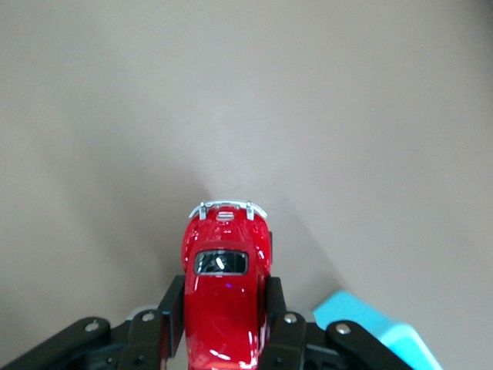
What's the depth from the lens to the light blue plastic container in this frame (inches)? 8.8
